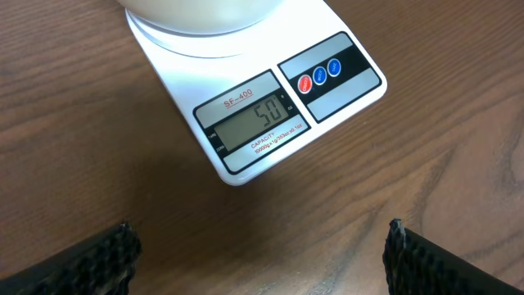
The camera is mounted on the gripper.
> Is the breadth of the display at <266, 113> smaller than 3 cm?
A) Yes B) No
A)
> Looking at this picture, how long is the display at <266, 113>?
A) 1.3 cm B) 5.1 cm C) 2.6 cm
B)
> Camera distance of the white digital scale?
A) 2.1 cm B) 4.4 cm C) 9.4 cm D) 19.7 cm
D)
